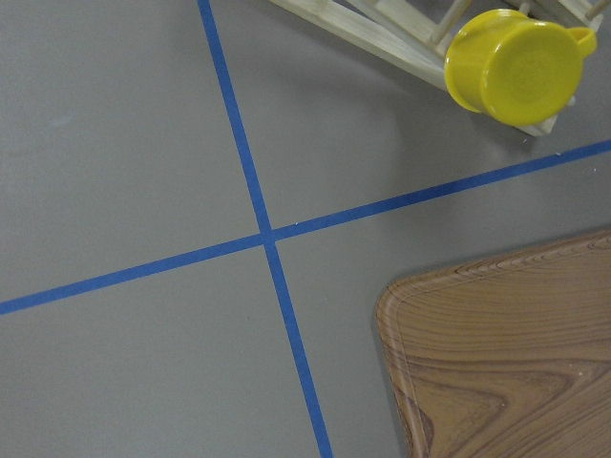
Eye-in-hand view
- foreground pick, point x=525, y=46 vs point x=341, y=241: point x=525, y=46
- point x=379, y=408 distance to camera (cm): 36.8
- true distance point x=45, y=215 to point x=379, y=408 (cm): 32.1
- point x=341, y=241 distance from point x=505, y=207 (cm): 14.5
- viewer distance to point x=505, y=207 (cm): 38.1
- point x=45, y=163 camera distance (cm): 37.0
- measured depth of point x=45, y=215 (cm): 36.8
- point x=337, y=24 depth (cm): 37.1
